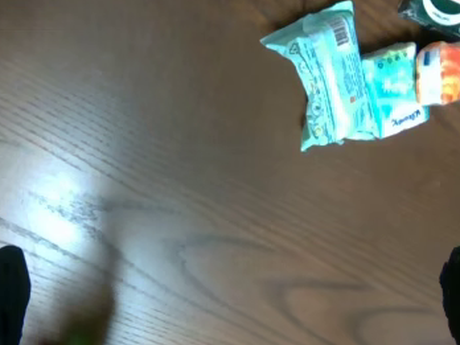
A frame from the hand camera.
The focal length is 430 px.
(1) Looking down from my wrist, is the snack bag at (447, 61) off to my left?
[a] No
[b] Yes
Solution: a
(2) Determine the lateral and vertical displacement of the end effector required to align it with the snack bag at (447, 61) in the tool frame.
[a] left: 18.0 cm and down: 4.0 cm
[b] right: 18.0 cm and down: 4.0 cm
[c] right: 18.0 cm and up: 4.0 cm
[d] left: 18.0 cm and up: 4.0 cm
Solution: b
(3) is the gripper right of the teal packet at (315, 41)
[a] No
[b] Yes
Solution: a
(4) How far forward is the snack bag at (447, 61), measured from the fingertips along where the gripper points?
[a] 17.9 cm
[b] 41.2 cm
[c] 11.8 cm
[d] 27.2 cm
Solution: d
